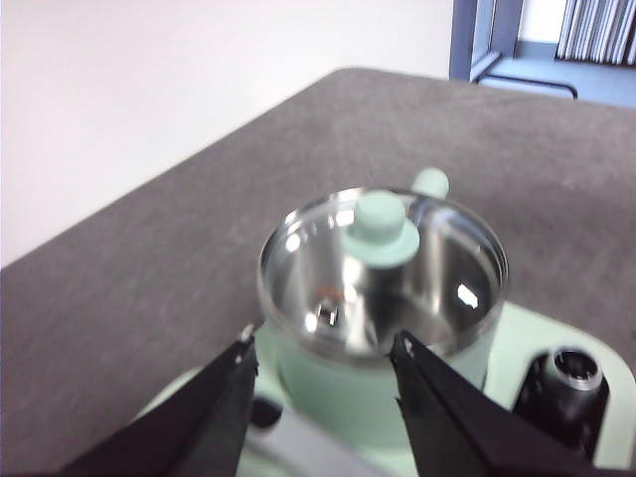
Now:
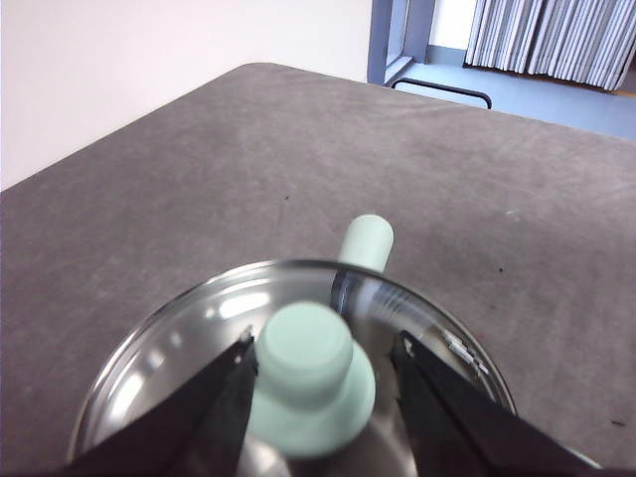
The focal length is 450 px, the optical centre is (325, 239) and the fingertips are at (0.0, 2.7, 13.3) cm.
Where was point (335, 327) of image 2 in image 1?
[395, 202]
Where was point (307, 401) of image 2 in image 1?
[378, 238]
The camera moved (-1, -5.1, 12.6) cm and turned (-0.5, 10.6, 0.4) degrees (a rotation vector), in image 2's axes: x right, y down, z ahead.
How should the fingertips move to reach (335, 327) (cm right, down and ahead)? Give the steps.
Same point in image 1: (395, 202)
Lens distortion: small
With the camera's turn undone = (395, 202) rotated by (0.5, -10.6, -0.4) degrees = (311, 198)
Disparity in y = 198 − 327 = -129 px
Pixels from centre = 198 − 239 = -41 px
Depth = (focal length × move down − pixels from centre × move ahead) / disparity = (450 × (-5.1) − (-41) × 12.6) / (-129) = (-2295 − (-516.6)) / (-129) = -1778.4 / (-129) = 13.8 cm
Right of the camera = (x − centre x) × depth / focal length = (335 − 325) × 13.8 / 450 = 0.3 cm
Down from the camera = (y − centre y) × depth / focal length = (327 − 239) × 13.8 / 450 = 2.7 cm
From the fingertips = (right, down, depth) − fingertips = (0.3, 2.7, 13.8) − (0.0, 2.7, 13.3) = (0.3, 0.0, 0.5) cm
Between the fingers? yes
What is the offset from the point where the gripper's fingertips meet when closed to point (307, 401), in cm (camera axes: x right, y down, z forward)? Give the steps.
Same point in image 1: (378, 238)
Lens distortion: small
With the camera's turn undone = (378, 238) rotated by (0.5, -10.6, -0.4) degrees = (294, 234)
Disparity in y = 234 − 401 = -167 px
Pixels from centre = 234 − 239 = -5 px
Depth = (focal length × move down − pixels from centre × move ahead) / disparity = (450 × (-5.1) − (-5) × 12.6) / (-167) = (-2295 − (-63)) / (-167) = -2232 / (-167) = 13.4 cm
Right of the camera = (x − centre x) × depth / focal length = (307 − 325) × 13.4 / 450 = -0.5 cm
Down from the camera = (y − centre y) × depth / focal length = (401 − 239) × 13.4 / 450 = 4.8 cm
From the fingertips = (right, down, depth) − fingertips = (-0.5, 4.8, 13.4) − (0.0, 2.7, 13.3) = (-0.5, 2.1, 0.1) cm
Between the fingers? no
